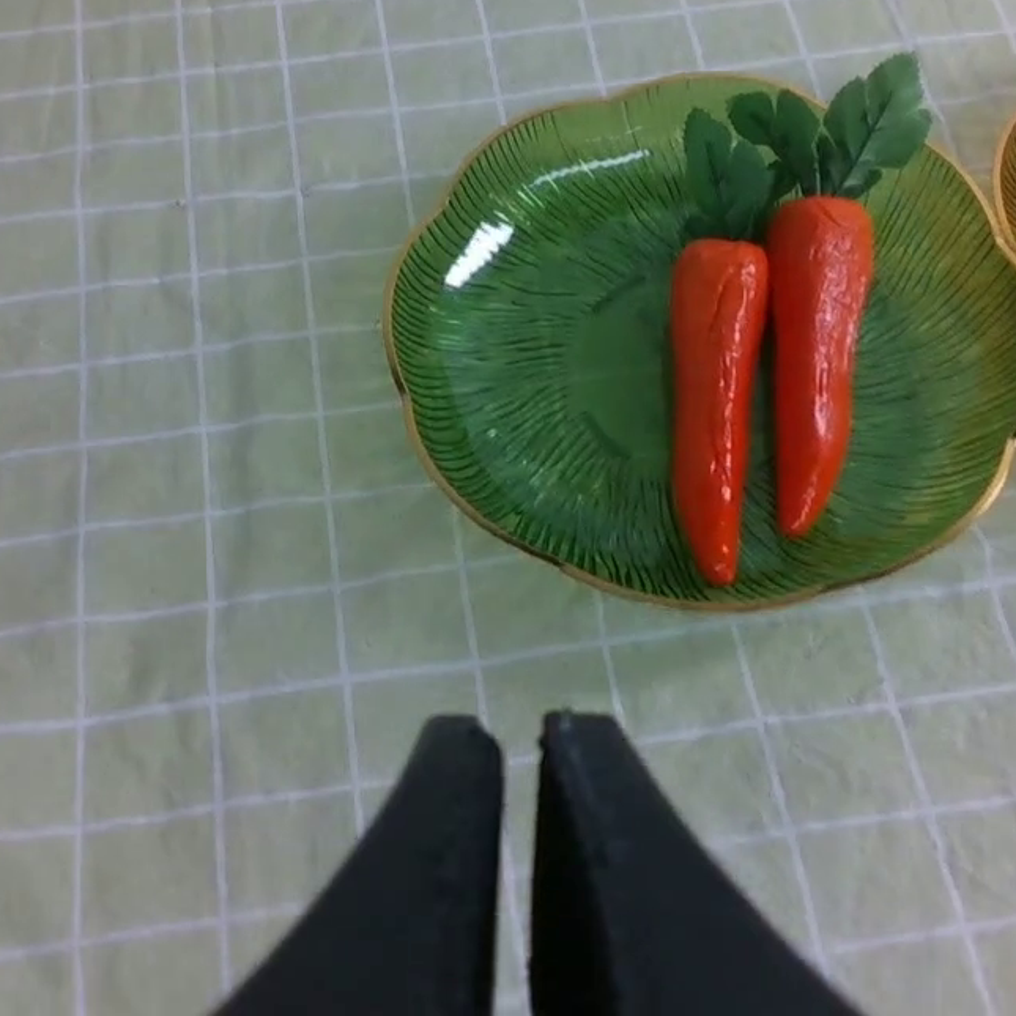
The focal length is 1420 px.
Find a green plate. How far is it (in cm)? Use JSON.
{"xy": [536, 265], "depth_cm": 59.0}
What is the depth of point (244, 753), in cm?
50.0
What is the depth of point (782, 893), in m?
0.47
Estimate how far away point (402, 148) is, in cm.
63.9
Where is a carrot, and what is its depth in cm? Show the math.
Position in the image: (717, 270)
Edge pixels: (671, 345), (759, 349)
Span in the image = √((759 - 671)² + (349 - 345)²) = 88 px
Physical span ≈ 3.3 cm
Distance = focal length × physical span / span in the image = 1420 × 3.3 / 88 = 53.2 cm
